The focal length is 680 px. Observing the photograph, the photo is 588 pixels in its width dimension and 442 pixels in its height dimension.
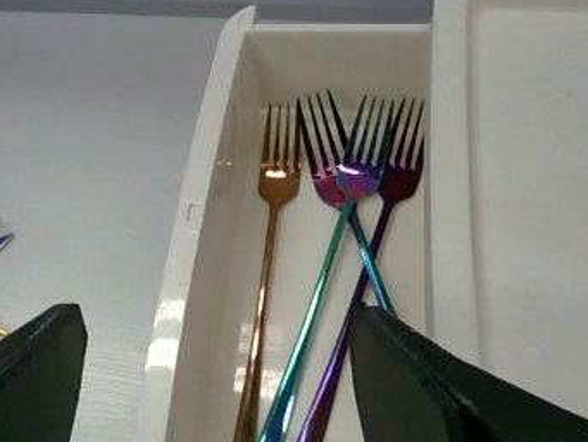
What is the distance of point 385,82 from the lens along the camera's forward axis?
0.387 meters

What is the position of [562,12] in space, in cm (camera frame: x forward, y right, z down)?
(33.9, 12.7, -9.9)

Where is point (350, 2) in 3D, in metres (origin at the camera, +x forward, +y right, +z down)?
(0.691, 0.056, -0.218)

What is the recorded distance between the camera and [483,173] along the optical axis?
29.8cm

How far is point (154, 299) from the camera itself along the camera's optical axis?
0.534 meters

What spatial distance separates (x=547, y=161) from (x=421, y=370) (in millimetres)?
222

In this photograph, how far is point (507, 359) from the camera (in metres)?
0.261

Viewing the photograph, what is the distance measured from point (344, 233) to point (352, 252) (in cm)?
1.3

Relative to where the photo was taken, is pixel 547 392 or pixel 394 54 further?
pixel 394 54

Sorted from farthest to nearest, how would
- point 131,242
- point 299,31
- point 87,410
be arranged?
1. point 131,242
2. point 87,410
3. point 299,31

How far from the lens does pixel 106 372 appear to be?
506 millimetres

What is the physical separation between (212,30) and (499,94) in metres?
0.415

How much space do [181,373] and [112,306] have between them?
10.33 inches

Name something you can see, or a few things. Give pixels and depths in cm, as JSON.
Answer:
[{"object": "drawer", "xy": [193, 244], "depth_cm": 30.8}]

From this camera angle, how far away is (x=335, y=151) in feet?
1.294

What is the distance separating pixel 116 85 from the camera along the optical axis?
644mm

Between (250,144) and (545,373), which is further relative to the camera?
(250,144)

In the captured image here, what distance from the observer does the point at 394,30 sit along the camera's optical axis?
14.19 inches
